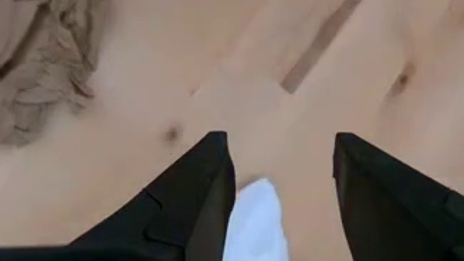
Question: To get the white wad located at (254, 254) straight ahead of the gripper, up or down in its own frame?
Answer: Down.

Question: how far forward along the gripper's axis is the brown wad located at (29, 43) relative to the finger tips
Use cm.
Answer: 11.1 centimetres.

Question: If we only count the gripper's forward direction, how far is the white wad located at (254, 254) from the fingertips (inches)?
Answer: 3.7 inches.

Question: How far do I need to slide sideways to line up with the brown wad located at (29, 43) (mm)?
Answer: Left: 112 millimetres.

